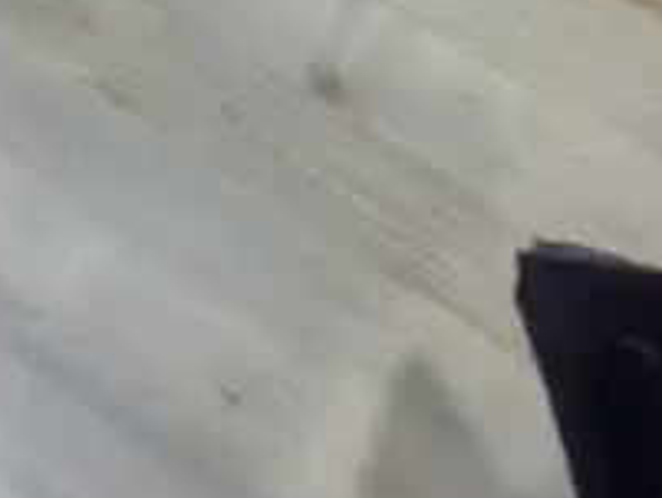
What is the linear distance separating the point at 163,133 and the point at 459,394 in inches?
6.37

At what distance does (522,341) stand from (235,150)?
0.138m

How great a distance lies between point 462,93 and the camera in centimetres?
47.6

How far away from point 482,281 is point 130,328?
0.145 m

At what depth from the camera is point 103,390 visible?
0.496 metres

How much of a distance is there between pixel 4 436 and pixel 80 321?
59mm

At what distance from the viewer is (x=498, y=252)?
46.7cm

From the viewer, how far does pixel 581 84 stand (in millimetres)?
467

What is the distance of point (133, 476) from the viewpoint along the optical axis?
0.489m

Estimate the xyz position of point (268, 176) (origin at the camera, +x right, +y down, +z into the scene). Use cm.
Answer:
(-2.6, -3.0, 49.0)

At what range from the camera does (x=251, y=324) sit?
48.5cm

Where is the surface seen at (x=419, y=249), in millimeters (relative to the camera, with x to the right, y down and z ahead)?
(34, 0, 474)

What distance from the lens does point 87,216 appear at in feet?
1.658

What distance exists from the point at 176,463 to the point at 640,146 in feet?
0.718

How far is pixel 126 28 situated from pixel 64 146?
58 mm

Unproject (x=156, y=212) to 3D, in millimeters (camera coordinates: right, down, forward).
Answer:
(-73, -15, 499)

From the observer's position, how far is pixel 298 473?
1.559 feet

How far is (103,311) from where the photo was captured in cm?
50.0
